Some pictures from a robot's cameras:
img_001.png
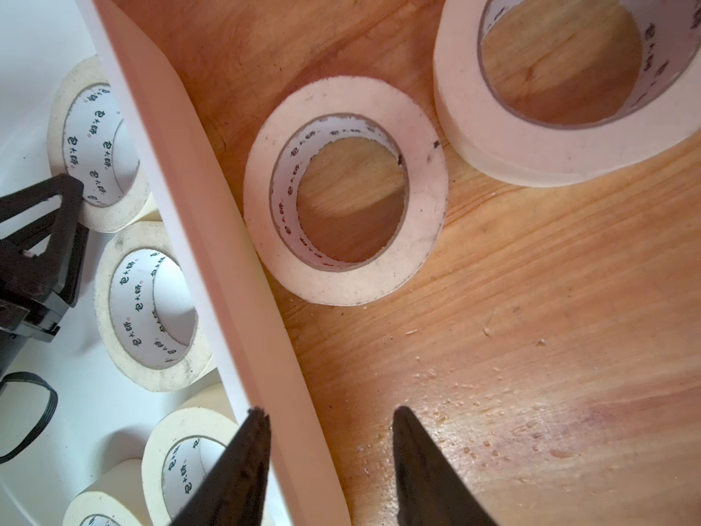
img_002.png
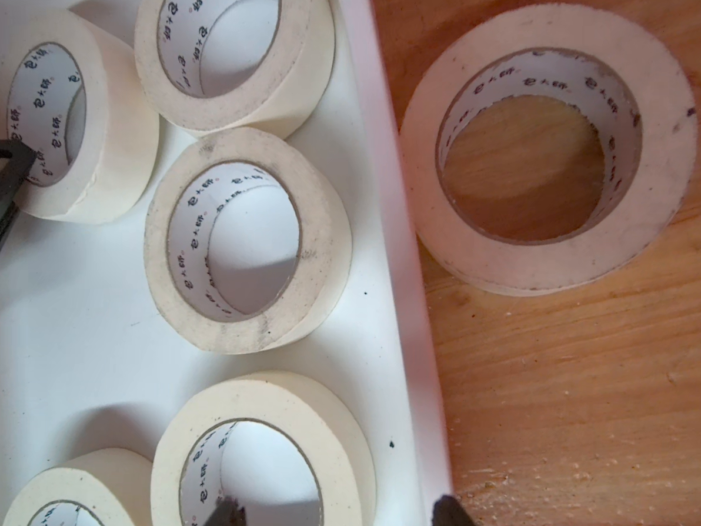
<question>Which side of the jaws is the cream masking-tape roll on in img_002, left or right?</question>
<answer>Right</answer>
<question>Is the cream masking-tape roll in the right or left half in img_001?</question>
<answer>Left</answer>
